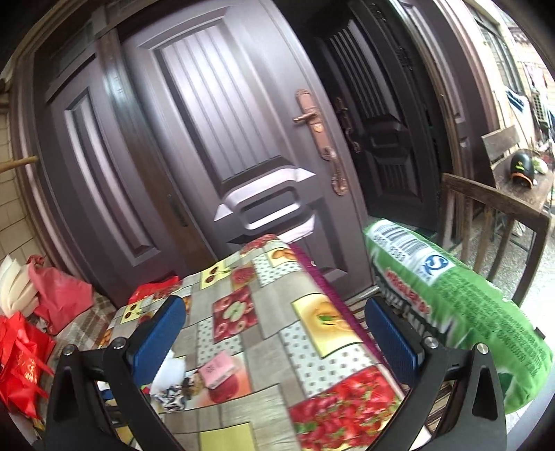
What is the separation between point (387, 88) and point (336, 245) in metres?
1.191

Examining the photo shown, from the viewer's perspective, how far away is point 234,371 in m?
0.343

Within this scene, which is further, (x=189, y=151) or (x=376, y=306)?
(x=189, y=151)

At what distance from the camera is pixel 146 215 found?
89.1 cm

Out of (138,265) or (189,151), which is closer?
(189,151)

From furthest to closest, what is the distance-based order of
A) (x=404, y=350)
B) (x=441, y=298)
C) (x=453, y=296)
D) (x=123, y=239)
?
(x=123, y=239) > (x=441, y=298) > (x=453, y=296) > (x=404, y=350)

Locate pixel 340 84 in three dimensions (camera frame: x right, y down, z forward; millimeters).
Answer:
(552, -1271, 1416)

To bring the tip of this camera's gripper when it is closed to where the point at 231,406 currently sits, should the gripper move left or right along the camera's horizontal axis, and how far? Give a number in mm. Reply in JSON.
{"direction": "left", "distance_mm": 76}

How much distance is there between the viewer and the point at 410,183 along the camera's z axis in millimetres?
1432

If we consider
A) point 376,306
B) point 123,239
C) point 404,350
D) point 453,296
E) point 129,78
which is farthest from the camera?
point 123,239

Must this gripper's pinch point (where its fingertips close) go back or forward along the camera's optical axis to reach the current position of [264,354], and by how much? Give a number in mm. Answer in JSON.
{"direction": "forward", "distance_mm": 233}

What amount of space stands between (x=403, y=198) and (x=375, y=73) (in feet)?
3.456

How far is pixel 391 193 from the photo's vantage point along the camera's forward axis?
1.666m

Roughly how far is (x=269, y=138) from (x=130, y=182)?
68.5 centimetres

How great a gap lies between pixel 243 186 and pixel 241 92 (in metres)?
0.437

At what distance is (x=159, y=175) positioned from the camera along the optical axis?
73.4cm

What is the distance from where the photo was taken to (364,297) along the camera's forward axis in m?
1.297

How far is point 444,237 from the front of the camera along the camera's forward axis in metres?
0.474

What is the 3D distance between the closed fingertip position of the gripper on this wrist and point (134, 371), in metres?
0.093

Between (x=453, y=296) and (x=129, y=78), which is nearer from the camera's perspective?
(x=453, y=296)

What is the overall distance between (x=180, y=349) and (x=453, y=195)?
81.8cm

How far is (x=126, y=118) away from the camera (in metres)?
0.619

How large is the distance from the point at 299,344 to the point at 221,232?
0.743 meters

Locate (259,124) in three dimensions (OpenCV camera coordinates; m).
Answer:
(-0.066, -0.486, 0.855)

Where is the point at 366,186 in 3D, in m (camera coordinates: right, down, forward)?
(0.883, -0.469, 1.908)

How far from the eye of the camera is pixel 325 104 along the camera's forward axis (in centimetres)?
84.5

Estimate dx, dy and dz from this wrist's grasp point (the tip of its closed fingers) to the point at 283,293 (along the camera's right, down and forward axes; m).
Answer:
(0.018, 0.100, 0.358)
